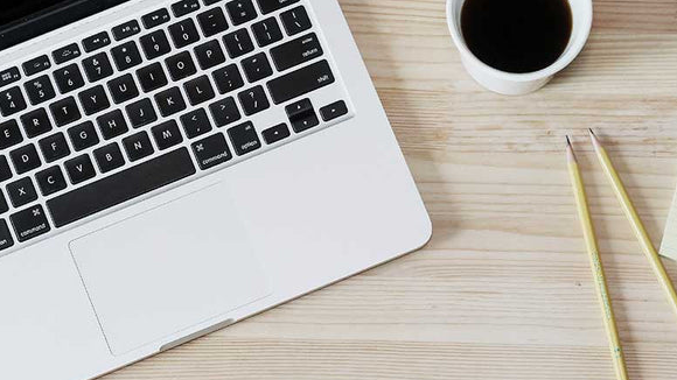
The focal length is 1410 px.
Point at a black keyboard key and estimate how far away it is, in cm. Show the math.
Position in the image: (120, 187)
Endpoints: (53, 215), (193, 159)
Size in pixels = sqrt((193 - 53)**2 + (215 - 159)**2) = 151 px
Actual size ~ 9.3 cm
Distance = focal length * actual size / size in pixels = 1410 * 9.3 / 151 = 86.8 cm
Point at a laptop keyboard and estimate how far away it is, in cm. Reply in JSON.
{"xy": [106, 117], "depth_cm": 86.7}
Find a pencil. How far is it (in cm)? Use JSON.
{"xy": [602, 290], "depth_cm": 87.1}
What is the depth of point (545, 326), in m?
0.88
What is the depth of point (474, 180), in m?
0.89
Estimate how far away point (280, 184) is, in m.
0.86
